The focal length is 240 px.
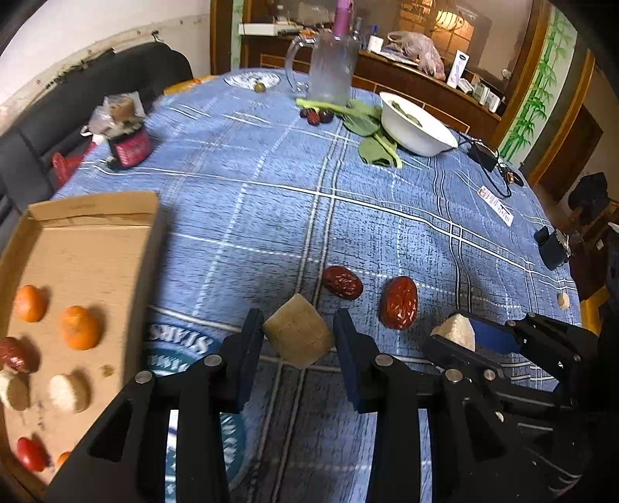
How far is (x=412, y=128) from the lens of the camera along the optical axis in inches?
10.78

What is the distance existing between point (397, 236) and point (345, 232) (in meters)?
0.054

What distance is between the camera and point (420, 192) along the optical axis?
0.878 feet

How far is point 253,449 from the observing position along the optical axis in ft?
0.363

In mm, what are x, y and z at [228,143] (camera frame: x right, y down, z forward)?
(-90, -141, 274)

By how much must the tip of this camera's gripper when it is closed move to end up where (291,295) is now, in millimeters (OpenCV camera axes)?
(-5, -4, 44)

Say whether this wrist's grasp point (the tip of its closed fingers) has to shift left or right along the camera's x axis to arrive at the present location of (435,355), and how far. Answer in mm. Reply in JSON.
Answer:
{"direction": "right", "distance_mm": 79}

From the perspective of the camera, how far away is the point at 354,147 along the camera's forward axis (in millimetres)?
306

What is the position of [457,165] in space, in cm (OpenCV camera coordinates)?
(28.4, -15.9, 33.6)

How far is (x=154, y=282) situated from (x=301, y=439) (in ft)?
0.517

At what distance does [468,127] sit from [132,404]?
106.3 centimetres

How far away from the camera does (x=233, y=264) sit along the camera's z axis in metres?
0.185

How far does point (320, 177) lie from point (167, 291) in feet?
0.619

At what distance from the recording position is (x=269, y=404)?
0.427 feet

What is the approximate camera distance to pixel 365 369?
0.074 metres

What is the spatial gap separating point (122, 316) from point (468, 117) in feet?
3.489

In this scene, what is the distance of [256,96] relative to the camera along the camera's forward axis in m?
0.373

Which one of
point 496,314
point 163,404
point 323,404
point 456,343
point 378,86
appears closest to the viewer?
point 163,404

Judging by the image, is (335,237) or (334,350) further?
(335,237)

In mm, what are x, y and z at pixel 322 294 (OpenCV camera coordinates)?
(19, 31, 180)

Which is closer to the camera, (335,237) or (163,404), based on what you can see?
(163,404)

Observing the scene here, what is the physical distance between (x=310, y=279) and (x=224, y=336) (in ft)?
0.254

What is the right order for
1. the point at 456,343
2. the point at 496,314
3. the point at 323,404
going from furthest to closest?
the point at 496,314 > the point at 323,404 > the point at 456,343

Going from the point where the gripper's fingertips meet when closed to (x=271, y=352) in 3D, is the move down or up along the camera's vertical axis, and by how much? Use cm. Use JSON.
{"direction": "down", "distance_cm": 3.2}

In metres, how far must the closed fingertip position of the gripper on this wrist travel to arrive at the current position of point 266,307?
0.043

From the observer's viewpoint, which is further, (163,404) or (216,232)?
(216,232)

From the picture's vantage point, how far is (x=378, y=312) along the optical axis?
0.575 feet
